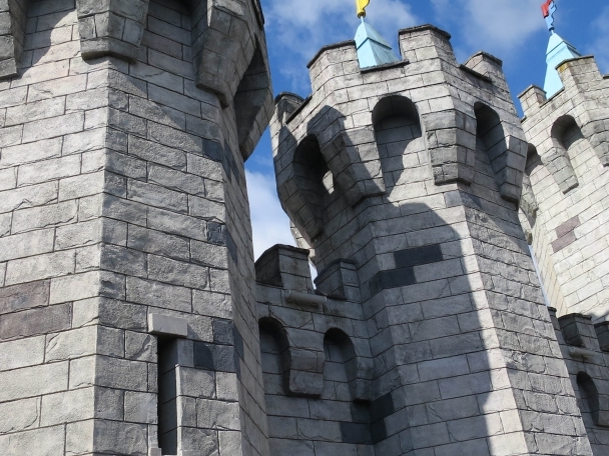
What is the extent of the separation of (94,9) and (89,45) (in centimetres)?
48

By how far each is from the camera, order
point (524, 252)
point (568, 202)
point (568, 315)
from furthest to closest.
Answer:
point (568, 202), point (568, 315), point (524, 252)

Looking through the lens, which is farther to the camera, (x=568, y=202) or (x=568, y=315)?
(x=568, y=202)

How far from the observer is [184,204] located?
8.92 metres

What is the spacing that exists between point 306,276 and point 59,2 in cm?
509

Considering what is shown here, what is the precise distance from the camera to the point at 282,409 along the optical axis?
35.3 feet

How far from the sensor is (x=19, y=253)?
805 centimetres

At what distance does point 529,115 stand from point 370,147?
322 inches

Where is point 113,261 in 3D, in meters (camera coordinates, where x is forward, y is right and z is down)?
(7.97, -1.89, 0.33)

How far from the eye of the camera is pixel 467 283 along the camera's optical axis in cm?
1160

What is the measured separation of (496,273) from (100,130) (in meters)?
6.27

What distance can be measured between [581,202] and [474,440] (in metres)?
9.51

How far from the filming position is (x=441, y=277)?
1176cm

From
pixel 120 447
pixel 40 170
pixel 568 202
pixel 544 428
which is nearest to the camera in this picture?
pixel 120 447

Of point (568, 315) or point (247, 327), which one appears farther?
point (568, 315)

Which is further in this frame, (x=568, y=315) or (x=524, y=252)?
(x=568, y=315)

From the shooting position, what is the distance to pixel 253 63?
11890 millimetres

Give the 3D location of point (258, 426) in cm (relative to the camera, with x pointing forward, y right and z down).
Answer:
(920, -52, 227)

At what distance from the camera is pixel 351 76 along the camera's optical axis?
44.8 feet

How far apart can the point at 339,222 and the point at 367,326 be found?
2069mm

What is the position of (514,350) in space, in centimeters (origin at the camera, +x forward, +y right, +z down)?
(1115, 294, 172)

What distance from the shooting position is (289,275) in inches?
463

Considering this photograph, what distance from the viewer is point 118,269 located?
7.96m
